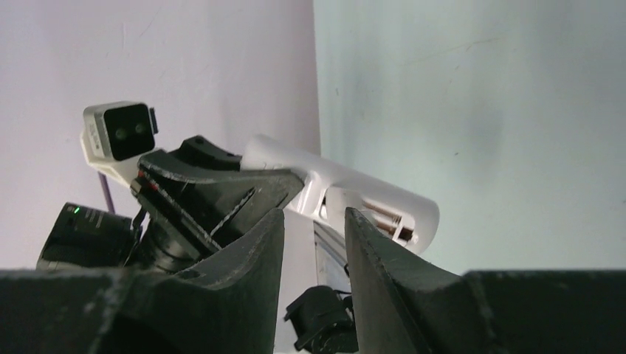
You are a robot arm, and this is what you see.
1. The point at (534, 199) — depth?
~25.4 cm.
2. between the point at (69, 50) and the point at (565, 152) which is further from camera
The point at (69, 50).
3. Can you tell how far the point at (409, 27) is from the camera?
~35.8 cm.
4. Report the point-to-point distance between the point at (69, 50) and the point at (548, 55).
~65.9 cm.
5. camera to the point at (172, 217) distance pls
~23.3 cm.
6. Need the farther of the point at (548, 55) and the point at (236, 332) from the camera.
The point at (548, 55).
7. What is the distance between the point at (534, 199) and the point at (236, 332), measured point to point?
~27.3 cm.
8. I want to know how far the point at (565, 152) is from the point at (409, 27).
~21.4 cm.
